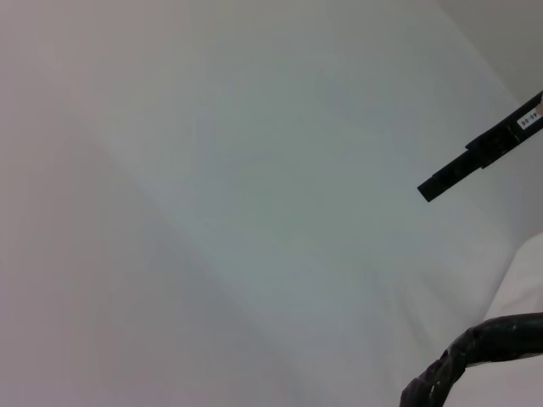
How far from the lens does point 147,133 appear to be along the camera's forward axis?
432 millimetres

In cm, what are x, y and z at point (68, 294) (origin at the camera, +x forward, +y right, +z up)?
(35.6, -13.5, -6.1)

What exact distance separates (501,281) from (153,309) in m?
0.39

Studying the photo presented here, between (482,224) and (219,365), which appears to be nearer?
(219,365)

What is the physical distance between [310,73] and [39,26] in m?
0.26

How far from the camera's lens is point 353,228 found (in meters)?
0.51

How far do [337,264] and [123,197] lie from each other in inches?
8.22

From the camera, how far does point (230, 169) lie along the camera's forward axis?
1.526ft

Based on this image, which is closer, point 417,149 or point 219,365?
point 219,365

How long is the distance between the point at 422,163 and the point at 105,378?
394mm

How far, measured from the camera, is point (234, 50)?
49.7cm

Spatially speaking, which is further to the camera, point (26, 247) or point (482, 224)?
point (482, 224)

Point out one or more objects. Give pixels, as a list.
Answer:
- dark wrapped handle [475,344]

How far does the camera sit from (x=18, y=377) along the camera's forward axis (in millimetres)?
321

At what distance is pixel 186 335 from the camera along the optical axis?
0.39 meters

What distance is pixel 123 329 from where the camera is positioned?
1.200ft

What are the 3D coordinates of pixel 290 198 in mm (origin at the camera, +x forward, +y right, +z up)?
(489, 23, 7)

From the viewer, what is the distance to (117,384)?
1.145ft
